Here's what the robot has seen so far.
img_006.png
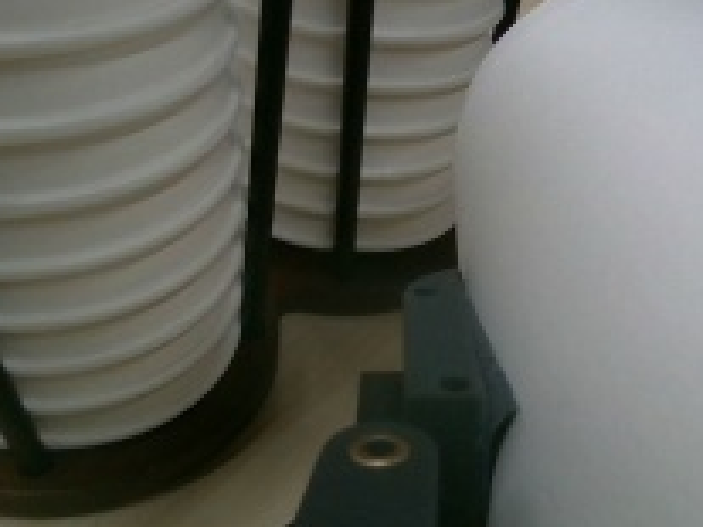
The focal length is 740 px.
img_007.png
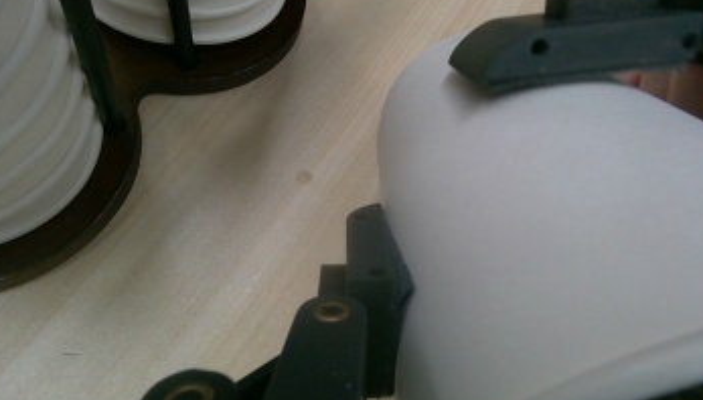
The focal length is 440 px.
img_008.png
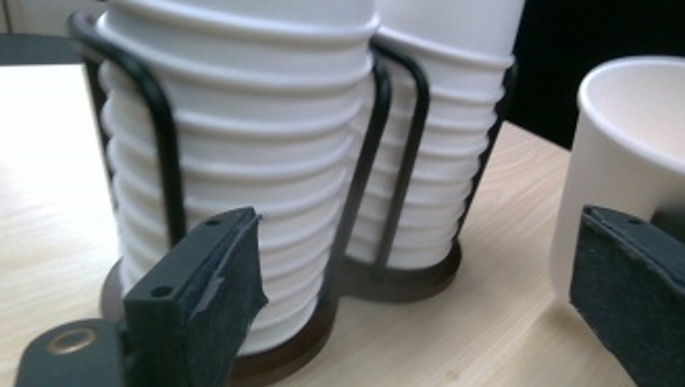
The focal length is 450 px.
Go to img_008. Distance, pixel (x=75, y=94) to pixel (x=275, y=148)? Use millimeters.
332 millimetres
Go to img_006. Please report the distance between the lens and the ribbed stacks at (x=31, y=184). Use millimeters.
131 millimetres
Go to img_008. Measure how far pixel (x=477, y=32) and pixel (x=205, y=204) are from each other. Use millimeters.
133 millimetres
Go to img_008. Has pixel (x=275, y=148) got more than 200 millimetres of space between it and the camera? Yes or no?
No
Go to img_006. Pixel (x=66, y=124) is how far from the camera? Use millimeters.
125 millimetres
